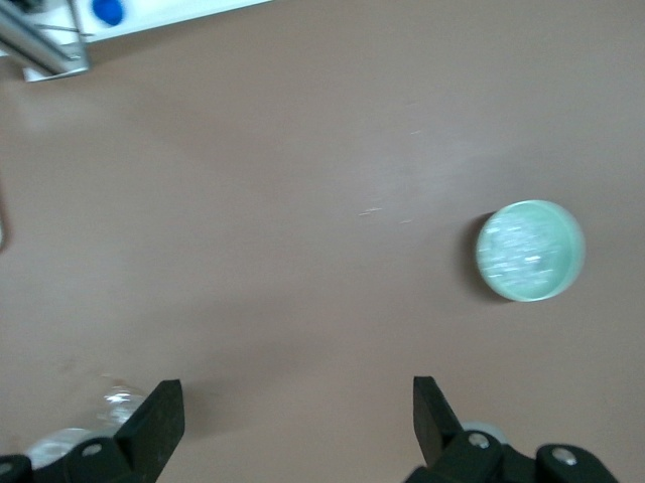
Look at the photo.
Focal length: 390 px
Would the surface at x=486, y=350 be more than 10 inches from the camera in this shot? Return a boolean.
True

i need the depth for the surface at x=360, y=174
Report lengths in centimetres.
I'd say 56.0 centimetres.

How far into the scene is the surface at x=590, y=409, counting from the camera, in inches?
22.6 inches.

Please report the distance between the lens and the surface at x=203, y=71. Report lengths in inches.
21.7 inches, roughly.

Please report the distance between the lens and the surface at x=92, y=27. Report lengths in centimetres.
The depth is 54.5 centimetres.

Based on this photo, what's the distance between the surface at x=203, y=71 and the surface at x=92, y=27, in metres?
approx 0.166 metres

